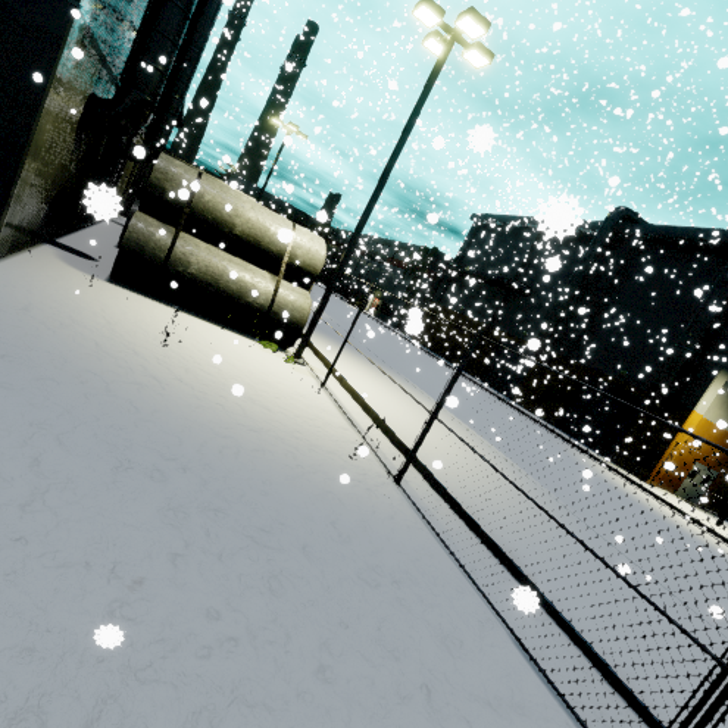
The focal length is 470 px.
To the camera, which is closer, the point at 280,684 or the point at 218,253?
the point at 280,684

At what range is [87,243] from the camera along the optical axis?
51.6 feet

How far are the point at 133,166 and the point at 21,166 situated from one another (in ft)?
69.0

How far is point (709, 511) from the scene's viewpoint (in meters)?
32.3

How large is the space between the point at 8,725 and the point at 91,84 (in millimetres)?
14529

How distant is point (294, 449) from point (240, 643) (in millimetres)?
4229

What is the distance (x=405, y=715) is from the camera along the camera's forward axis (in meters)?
3.73

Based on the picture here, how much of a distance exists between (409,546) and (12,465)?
479 centimetres

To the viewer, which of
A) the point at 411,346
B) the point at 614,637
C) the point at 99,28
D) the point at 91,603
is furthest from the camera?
the point at 411,346

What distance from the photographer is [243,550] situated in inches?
181

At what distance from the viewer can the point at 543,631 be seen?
615 cm

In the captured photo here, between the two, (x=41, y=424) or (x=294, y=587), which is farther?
(x=41, y=424)

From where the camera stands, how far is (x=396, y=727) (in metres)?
3.58

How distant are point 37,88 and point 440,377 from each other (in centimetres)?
2713

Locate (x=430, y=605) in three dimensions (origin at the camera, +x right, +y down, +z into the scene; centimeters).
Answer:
(74, 275, 538)

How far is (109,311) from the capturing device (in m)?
9.82

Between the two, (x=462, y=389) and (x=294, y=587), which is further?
(x=462, y=389)

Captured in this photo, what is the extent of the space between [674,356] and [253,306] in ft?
85.5

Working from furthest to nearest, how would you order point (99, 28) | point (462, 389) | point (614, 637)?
point (462, 389), point (99, 28), point (614, 637)

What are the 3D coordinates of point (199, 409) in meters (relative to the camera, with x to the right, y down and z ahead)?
(-2.63, 0.73, 7.32)

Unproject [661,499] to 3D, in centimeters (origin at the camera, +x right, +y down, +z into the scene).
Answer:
(1556, 715, 2570)

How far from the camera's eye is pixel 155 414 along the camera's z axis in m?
6.43

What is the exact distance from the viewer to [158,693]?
9.45 feet
